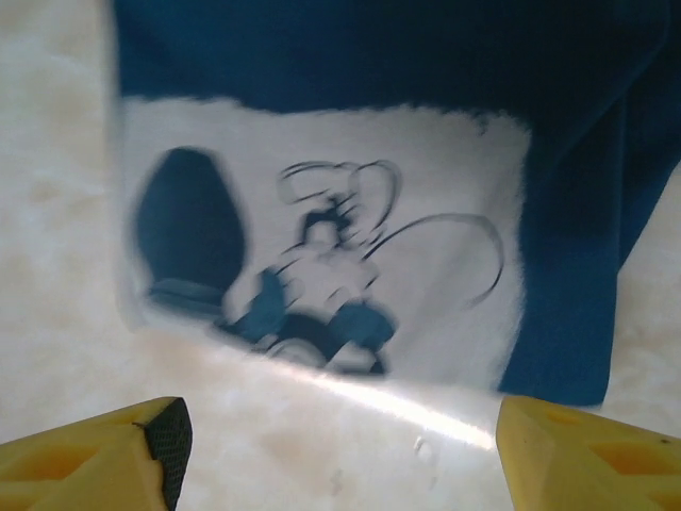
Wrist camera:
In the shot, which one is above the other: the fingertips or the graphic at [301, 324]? In the shot, the graphic at [301, 324] is above the fingertips.
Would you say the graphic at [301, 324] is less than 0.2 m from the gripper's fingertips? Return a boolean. true
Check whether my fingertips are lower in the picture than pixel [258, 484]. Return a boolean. False.
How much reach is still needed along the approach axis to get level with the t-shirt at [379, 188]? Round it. Still 9 cm.
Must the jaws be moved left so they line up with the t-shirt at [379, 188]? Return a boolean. false
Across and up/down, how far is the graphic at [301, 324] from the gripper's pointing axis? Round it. You'd move 2 cm left and 3 cm down.
